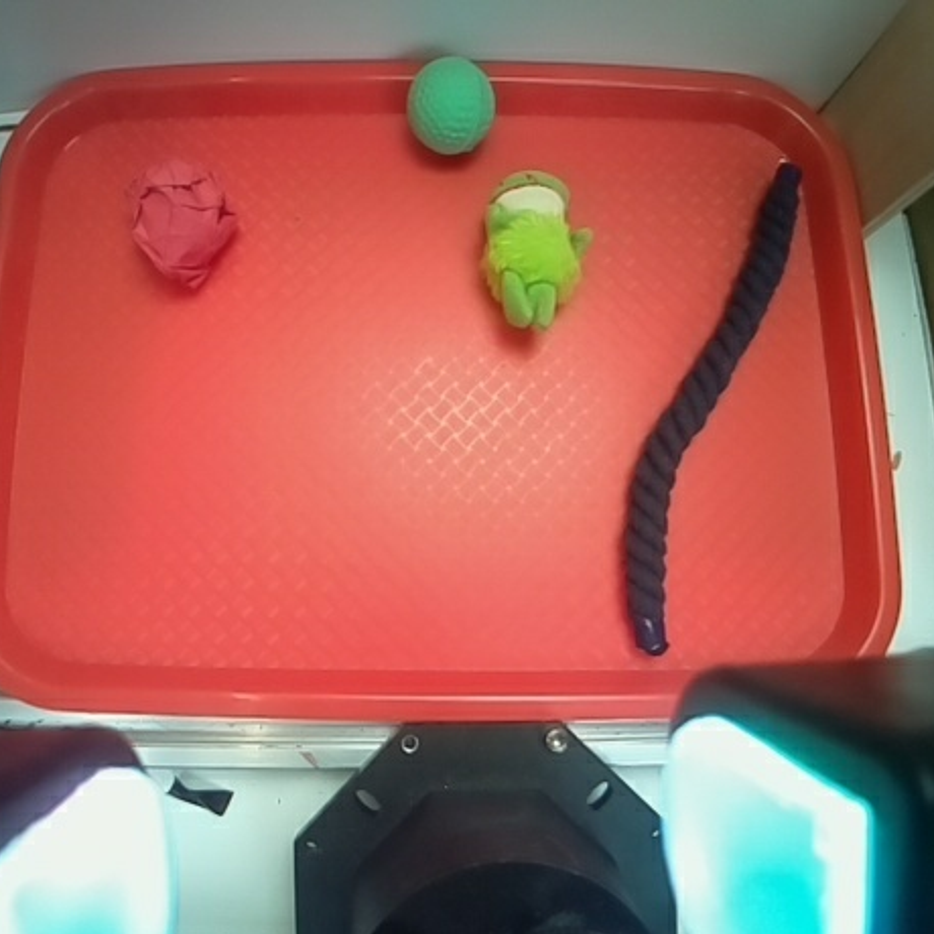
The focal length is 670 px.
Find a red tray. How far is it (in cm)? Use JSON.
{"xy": [317, 526], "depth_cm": 27.2}
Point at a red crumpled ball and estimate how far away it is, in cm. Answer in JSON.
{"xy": [181, 218], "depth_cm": 26.0}
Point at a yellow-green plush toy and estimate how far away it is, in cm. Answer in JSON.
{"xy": [532, 248], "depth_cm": 25.6}
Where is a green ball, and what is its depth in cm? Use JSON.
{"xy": [451, 104], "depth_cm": 26.3}
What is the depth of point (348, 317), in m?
0.280
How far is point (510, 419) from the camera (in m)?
0.278
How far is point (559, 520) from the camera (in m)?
0.274
